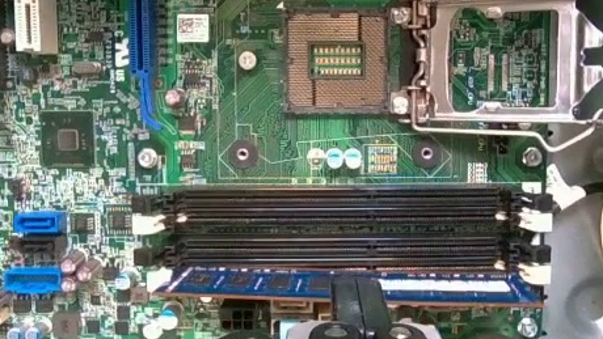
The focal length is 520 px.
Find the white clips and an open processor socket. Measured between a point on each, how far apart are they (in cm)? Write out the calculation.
White clips: at (532, 220), depth ≈ 19.8 cm
Open processor socket: at (334, 60), depth ≈ 21.0 cm
Offset in the image plane ≈ 9.8 cm
Depth offset = 21.0 − 19.8 = 1.2 cm
Total distance = √(offset in the image plane² + depth offset²) = √(9.8² + 1.2²) = 9.9 cm
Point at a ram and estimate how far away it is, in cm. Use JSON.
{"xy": [294, 283], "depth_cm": 19.2}
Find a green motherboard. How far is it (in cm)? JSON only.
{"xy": [241, 115], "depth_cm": 21.2}
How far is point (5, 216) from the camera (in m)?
0.215
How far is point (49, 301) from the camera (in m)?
0.216
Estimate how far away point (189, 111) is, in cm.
21.2
